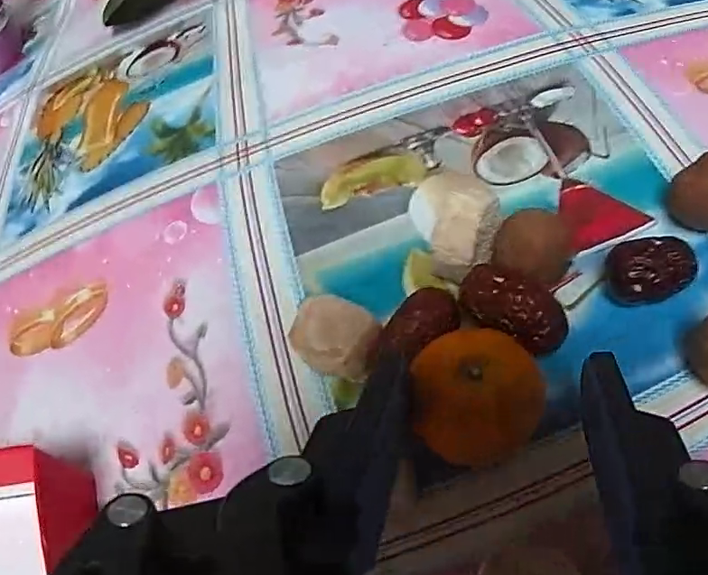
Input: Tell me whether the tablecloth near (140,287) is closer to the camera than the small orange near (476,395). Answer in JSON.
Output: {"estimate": false}
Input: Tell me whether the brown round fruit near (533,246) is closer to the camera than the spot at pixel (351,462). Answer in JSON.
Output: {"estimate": false}
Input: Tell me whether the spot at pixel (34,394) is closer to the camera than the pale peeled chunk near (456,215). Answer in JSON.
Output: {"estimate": false}
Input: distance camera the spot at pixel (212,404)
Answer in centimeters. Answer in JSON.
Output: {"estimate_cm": 15.8}
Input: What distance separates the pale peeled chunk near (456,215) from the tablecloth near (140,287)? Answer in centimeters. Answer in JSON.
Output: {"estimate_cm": 11.4}
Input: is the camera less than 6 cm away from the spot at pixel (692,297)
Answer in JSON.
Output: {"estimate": false}
